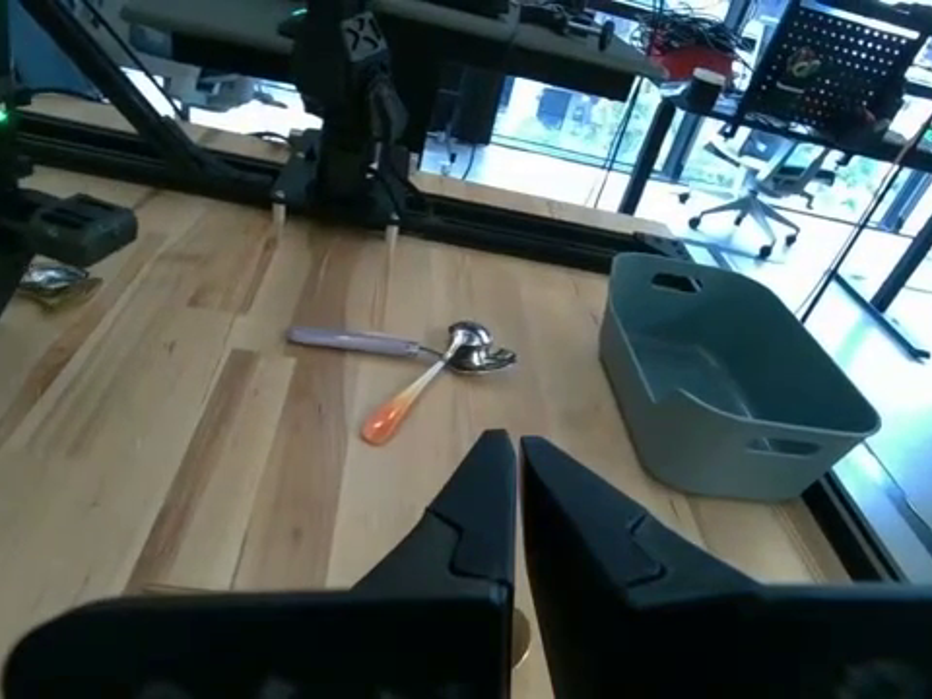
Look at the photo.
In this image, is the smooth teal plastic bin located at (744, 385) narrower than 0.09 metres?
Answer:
nope
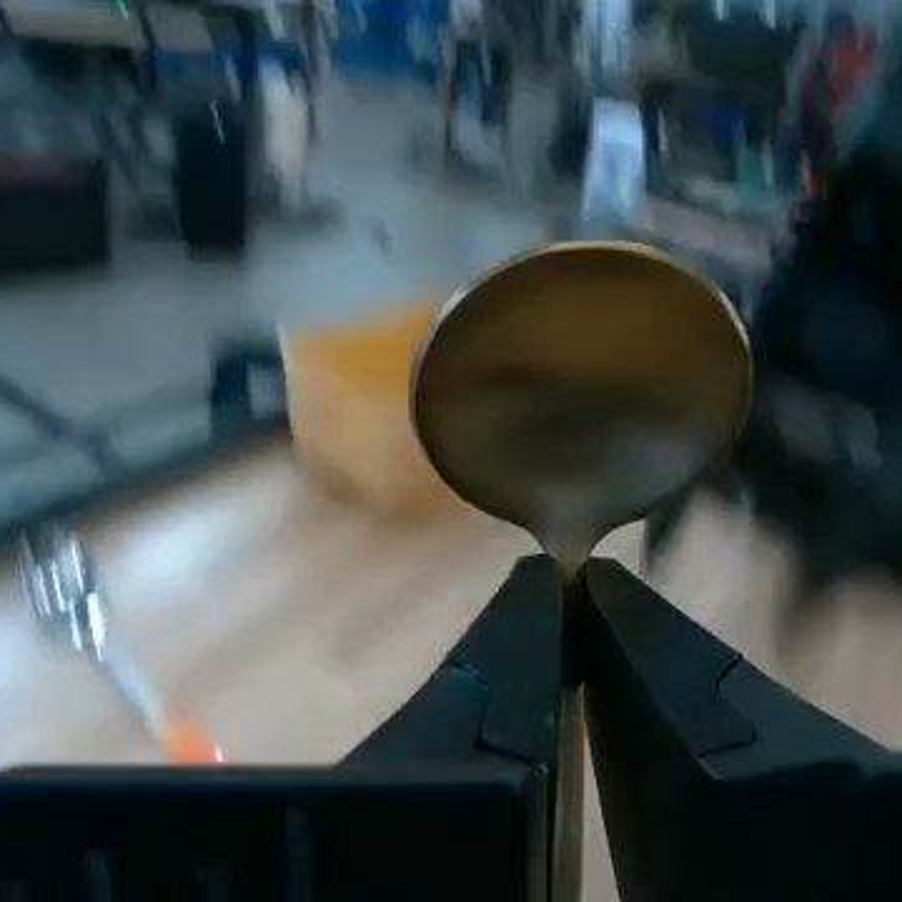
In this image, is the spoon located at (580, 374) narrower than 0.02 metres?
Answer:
nope
